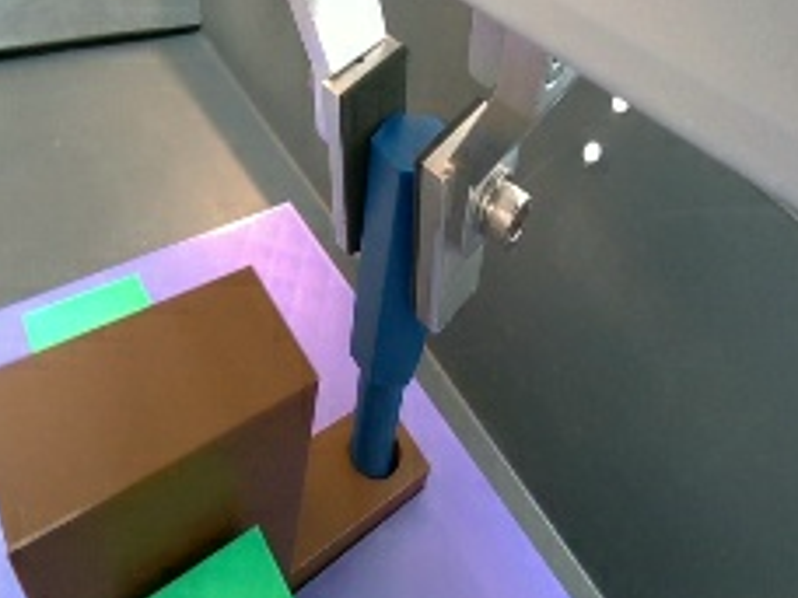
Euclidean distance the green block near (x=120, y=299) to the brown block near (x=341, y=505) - 8.4 cm.
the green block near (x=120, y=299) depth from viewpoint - 14.9 cm.
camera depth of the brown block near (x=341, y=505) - 18.4 cm.
